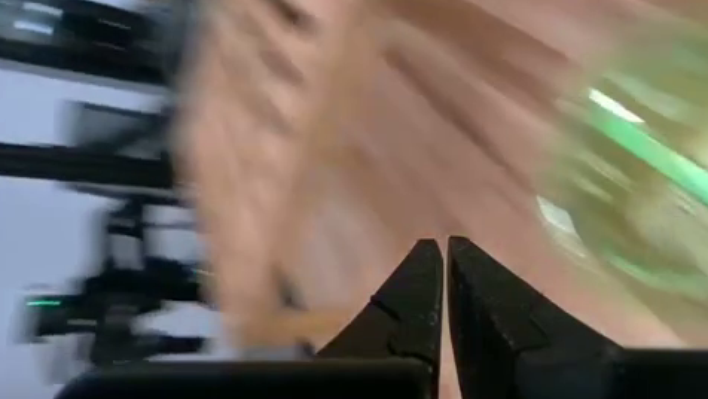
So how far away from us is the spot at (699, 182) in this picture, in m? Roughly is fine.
0.22 metres, roughly.
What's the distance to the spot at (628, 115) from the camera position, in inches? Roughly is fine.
Somewhere near 10 inches.
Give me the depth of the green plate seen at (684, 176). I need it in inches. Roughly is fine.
The green plate seen at (684, 176) sits about 9 inches away.
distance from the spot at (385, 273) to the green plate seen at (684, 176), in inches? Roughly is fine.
Roughly 11 inches in a straight line.
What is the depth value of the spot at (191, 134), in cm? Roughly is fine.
Depth: 47 centimetres.
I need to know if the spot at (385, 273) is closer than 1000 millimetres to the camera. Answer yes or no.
yes
